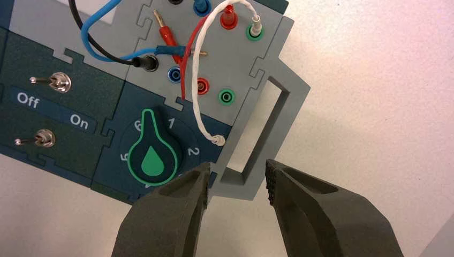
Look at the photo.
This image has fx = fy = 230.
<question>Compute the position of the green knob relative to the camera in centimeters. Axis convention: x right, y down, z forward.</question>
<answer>(-5.5, 1.8, 18.2)</answer>
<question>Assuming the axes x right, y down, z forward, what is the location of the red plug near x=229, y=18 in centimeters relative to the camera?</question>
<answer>(0.4, -8.4, 17.1)</answer>
